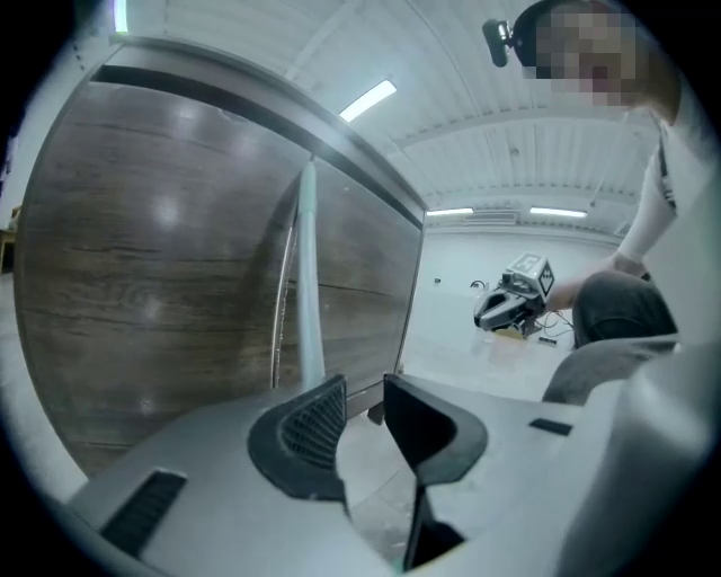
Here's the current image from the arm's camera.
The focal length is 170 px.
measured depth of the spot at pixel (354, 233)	303 millimeters
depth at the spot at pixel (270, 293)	211 millimeters
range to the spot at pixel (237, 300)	179 millimeters
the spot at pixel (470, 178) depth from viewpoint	2781 millimeters
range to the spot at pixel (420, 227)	482 millimeters
